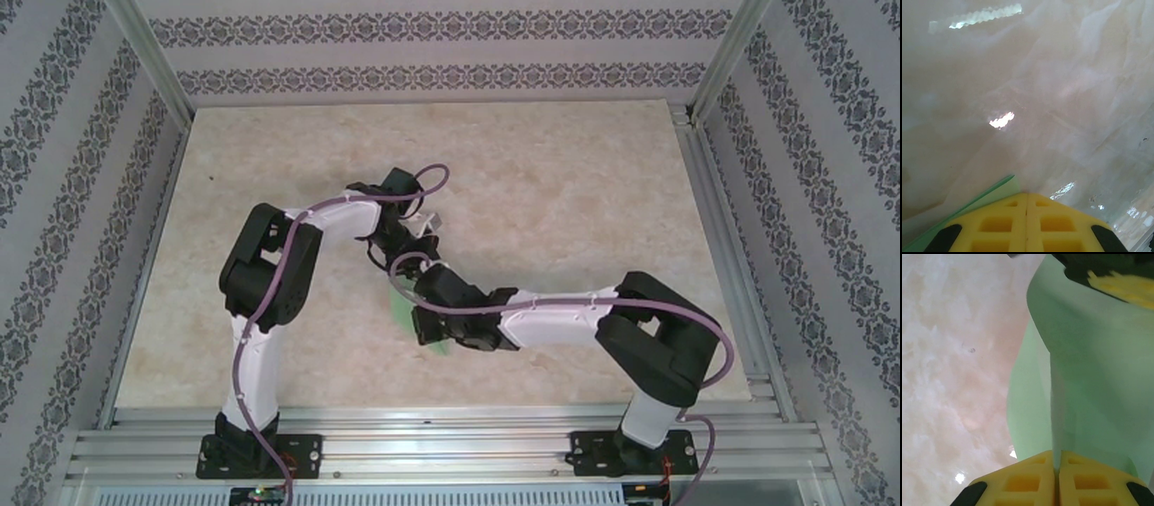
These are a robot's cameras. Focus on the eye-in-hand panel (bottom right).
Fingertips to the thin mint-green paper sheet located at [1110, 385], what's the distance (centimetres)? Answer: Approximately 4.3cm.
